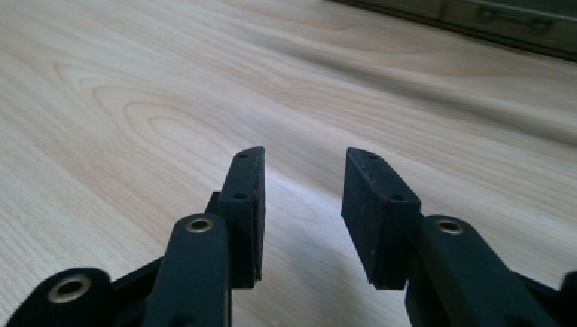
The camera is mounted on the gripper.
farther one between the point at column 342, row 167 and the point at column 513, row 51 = point at column 513, row 51
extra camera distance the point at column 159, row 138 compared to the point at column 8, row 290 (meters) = 0.04
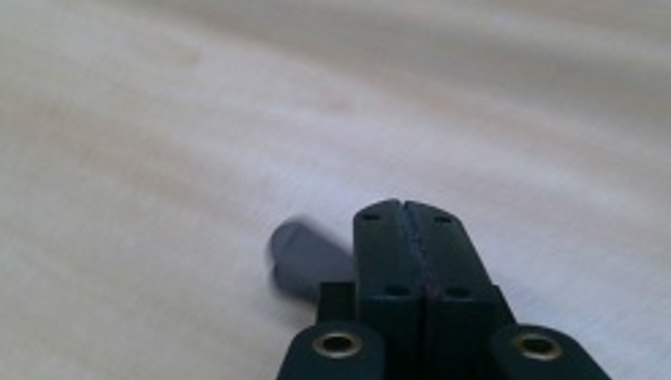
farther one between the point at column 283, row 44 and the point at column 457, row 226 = point at column 283, row 44
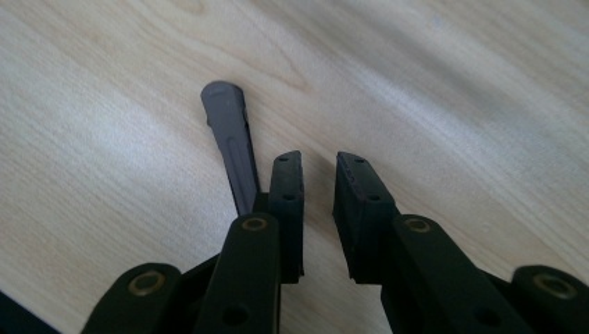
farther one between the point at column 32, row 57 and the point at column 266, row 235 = point at column 32, row 57
